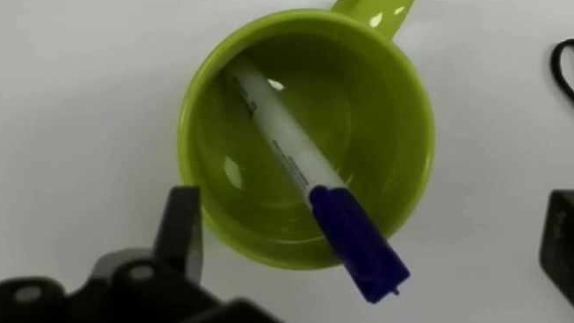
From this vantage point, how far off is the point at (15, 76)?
The point at (15, 76) sits about 28.6 centimeters away.
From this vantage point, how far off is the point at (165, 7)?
The point at (165, 7) sits about 29.3 centimeters away.
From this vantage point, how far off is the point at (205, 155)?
The point at (205, 155) sits about 28.7 centimeters away.
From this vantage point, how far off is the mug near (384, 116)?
The mug near (384, 116) sits about 25.5 centimeters away.
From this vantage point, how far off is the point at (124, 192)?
The point at (124, 192) sits about 29.6 centimeters away.
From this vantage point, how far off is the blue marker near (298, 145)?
The blue marker near (298, 145) sits about 23.3 centimeters away.
